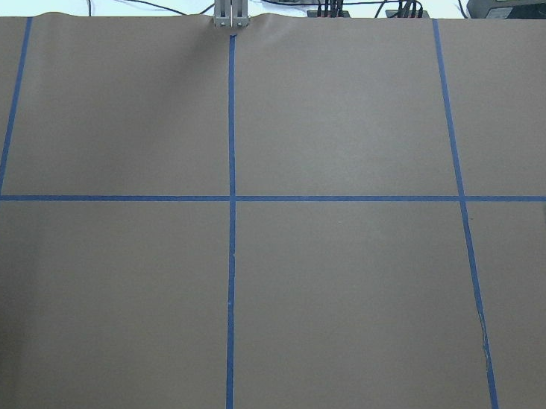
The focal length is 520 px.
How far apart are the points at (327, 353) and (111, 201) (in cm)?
44.7
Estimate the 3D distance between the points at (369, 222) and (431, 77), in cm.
33.9
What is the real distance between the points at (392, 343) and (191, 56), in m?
0.66
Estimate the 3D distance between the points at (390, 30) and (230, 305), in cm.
65.2
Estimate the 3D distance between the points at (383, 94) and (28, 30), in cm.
70.4
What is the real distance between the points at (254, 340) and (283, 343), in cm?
4.5
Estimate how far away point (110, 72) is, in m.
0.99
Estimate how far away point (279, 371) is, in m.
0.80
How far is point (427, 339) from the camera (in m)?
0.82
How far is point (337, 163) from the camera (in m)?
0.93
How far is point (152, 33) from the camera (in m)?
1.03
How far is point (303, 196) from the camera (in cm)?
90.2
